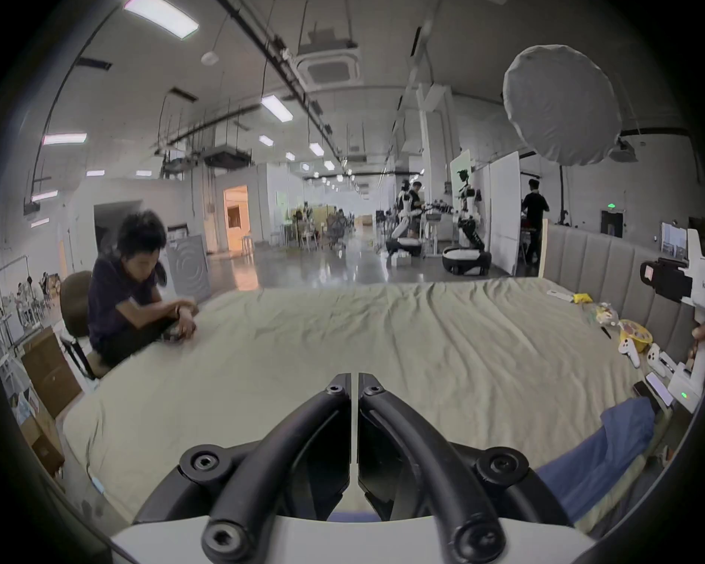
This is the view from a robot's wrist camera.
Query: What's the distance from my viewpoint to the spot at pixel (269, 293) (m)? Answer in JSON.
Result: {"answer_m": 1.05}
Query: Tell me the distance from the camera to the spot at pixel (381, 134). [m] Answer in JSON.
Result: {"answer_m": 6.38}
Query: Estimate how far from the lens the spot at pixel (489, 326) is. [m] Answer in JSON.
Result: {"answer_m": 0.60}
Query: How far off is the spot at pixel (431, 380) from whoever took this picture (m)? Answer in JSON.
Result: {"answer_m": 0.42}
Query: I want to know how far the spot at pixel (284, 272) is from the camera. [m] Answer in JSON.
Result: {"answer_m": 3.70}
